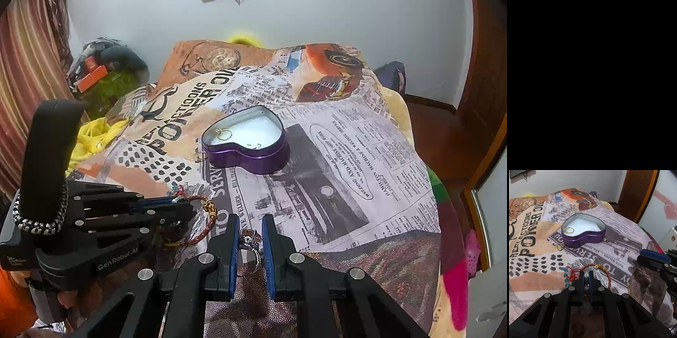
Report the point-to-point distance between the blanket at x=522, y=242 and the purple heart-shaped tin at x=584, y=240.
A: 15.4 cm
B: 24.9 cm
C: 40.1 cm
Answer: A
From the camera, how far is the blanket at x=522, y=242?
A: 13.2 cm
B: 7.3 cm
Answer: A
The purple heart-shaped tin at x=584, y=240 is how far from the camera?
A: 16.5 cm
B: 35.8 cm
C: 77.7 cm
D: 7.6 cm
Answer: A
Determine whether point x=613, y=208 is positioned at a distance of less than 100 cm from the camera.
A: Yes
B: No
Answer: B
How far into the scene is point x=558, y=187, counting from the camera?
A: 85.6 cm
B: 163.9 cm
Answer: A
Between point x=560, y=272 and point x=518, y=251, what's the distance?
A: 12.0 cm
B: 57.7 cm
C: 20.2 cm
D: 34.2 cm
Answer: A
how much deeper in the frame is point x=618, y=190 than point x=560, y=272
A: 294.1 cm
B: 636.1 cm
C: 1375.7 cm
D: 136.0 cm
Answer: D
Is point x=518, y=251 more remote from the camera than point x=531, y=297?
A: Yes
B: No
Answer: A
